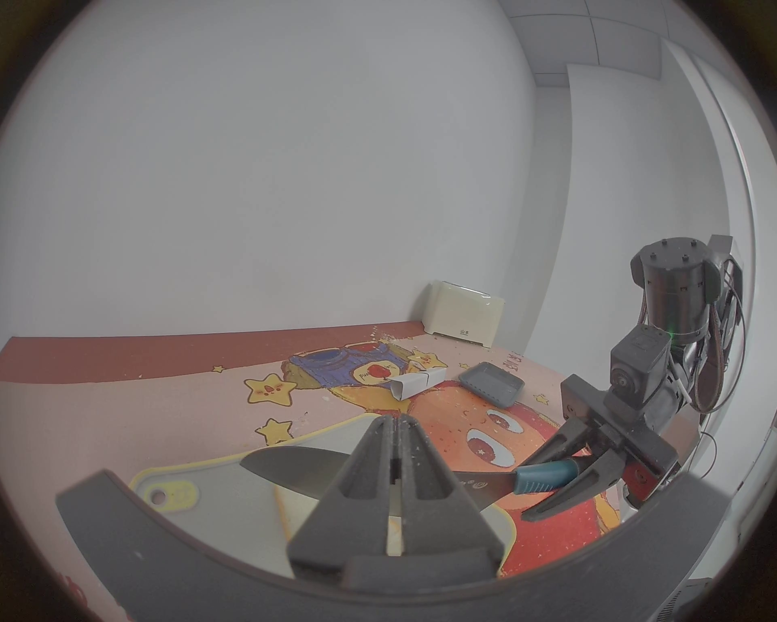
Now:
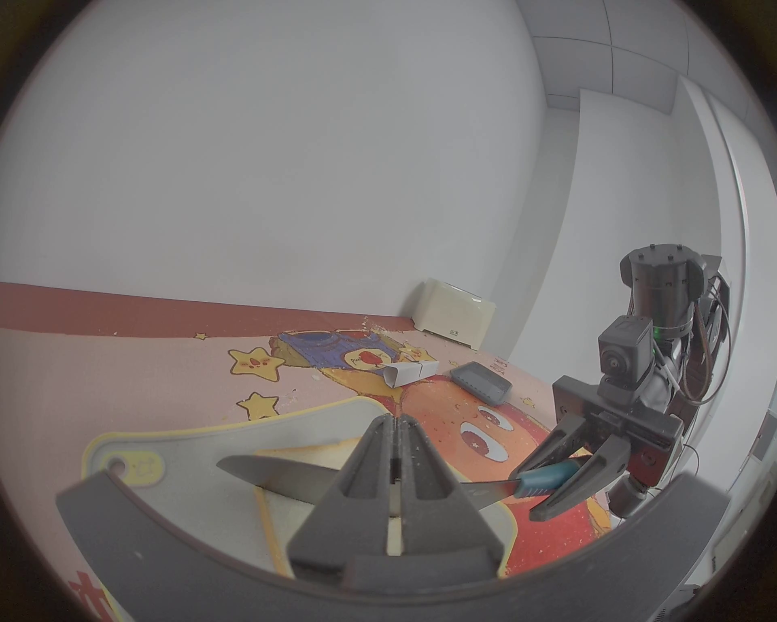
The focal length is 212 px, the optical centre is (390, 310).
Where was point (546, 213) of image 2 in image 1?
[549, 197]
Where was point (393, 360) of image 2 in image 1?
[402, 370]
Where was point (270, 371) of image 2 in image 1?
[284, 396]
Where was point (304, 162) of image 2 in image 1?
[294, 188]
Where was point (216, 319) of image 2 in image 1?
[230, 350]
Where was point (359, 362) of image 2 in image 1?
[367, 377]
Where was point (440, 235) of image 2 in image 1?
[442, 236]
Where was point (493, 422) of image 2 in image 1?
[502, 426]
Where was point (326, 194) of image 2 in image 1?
[320, 215]
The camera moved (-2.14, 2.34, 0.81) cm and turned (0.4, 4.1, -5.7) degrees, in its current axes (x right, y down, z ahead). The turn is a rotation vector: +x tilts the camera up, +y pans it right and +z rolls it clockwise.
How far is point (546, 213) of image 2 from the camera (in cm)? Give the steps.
In image 1: (549, 197)
Lens distortion: too large to triangulate
Estimated depth ≈ 113.5 cm
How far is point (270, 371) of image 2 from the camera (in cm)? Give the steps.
In image 1: (284, 396)
Lens distortion: too large to triangulate
Estimated depth ≈ 20.1 cm
